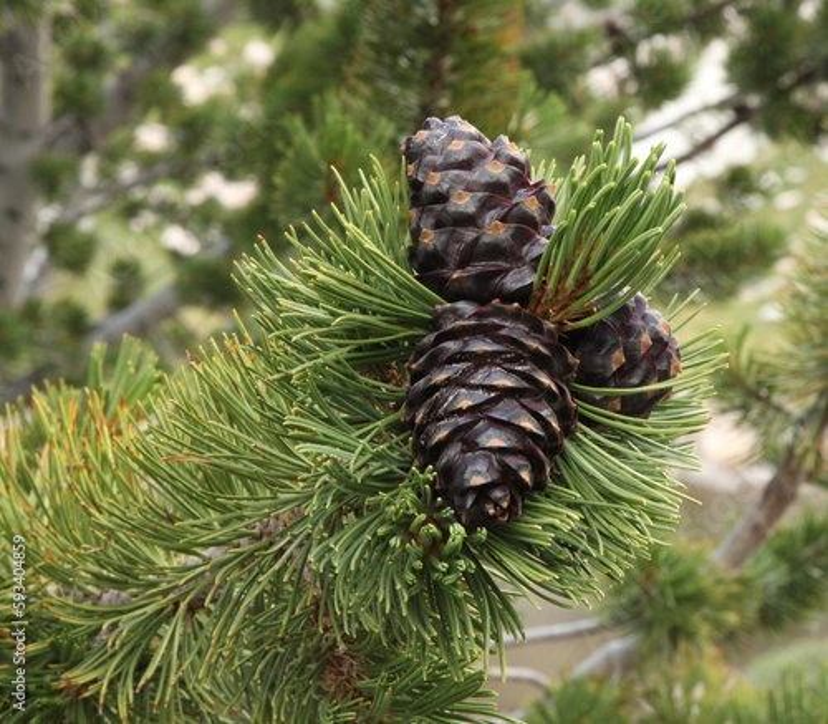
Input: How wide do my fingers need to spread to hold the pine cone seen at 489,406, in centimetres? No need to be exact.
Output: Somewhere near 5 centimetres.
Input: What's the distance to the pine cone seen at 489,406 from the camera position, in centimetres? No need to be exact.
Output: I'd estimate 46 centimetres.
